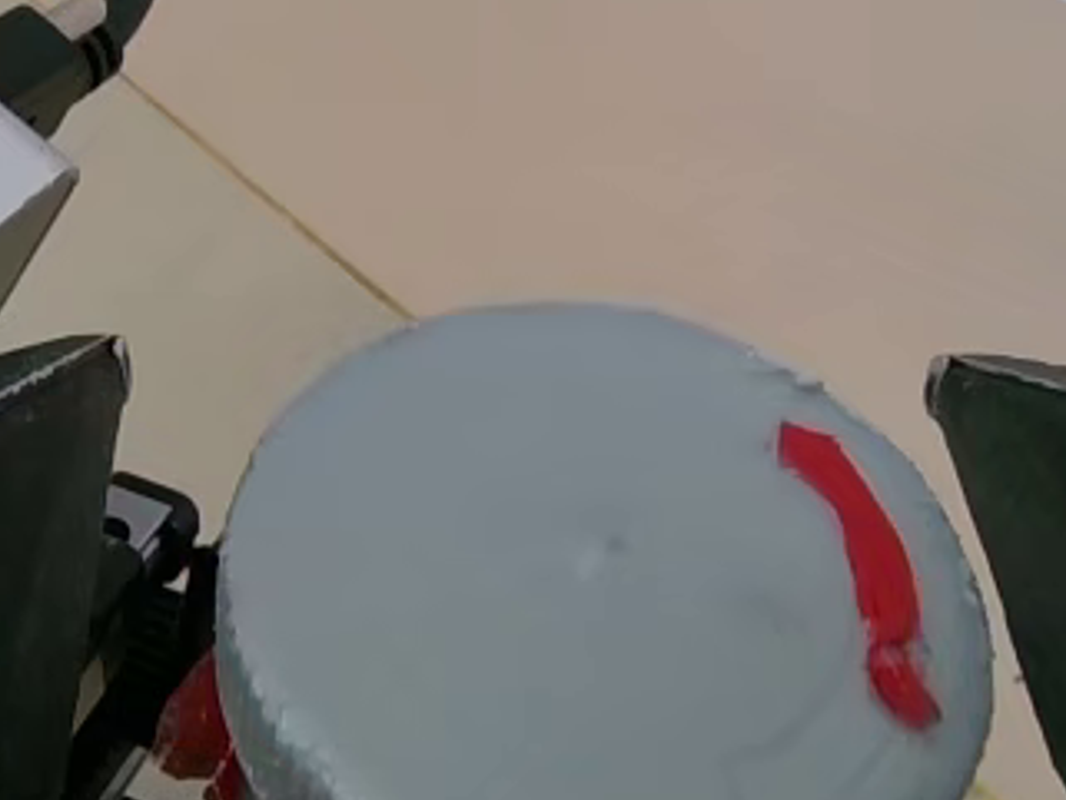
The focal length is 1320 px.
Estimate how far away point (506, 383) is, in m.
0.074
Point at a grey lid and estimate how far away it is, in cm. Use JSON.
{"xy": [546, 635], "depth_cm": 6.4}
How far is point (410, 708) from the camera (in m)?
0.066
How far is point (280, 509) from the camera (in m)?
0.069
